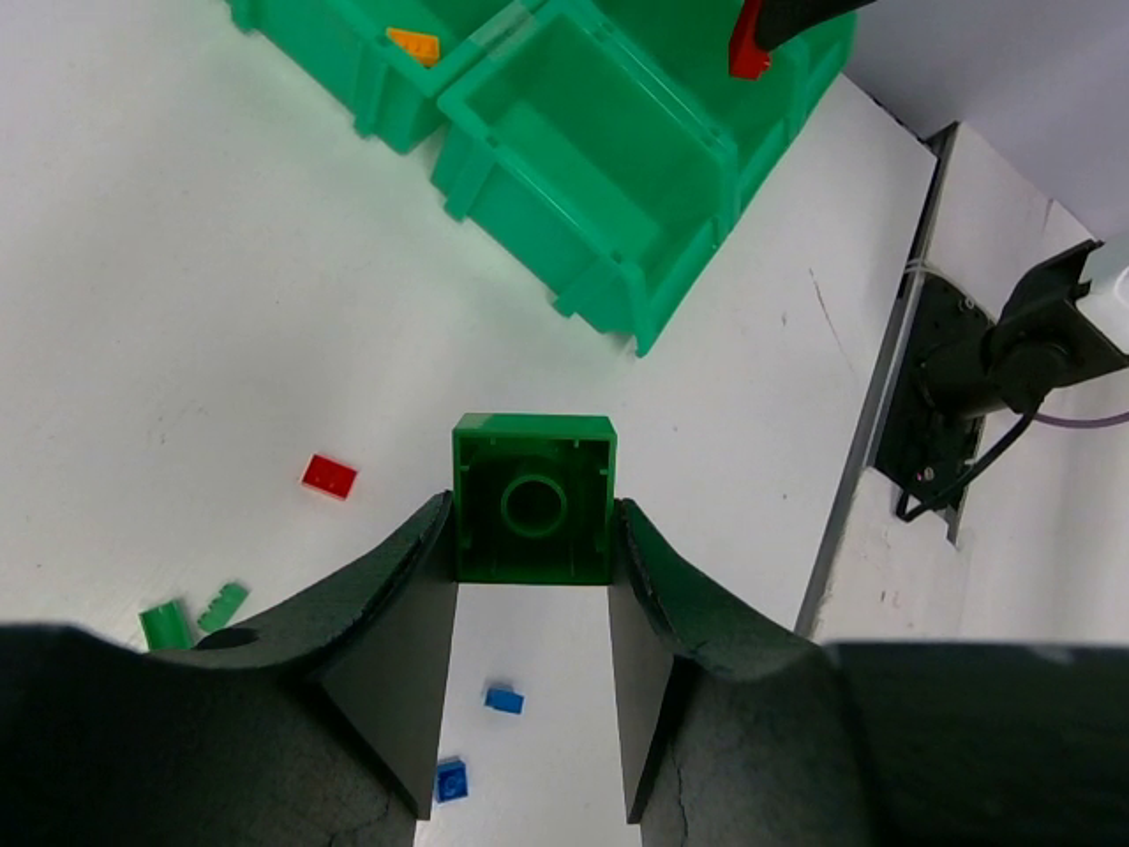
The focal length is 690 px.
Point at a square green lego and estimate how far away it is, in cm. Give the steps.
Location: (535, 475)
Edge pixels: (454, 497), (612, 501)
Size in the image = √((612 - 454)² + (501 - 497)²) = 158 px
Actual size ≈ 3.1 cm
Depth = focal length · actual size / size in the image = 690 · 3.1 / 158 = 13.5 cm
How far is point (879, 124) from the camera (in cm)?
62.3
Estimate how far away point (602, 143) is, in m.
0.462
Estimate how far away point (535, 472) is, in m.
0.131
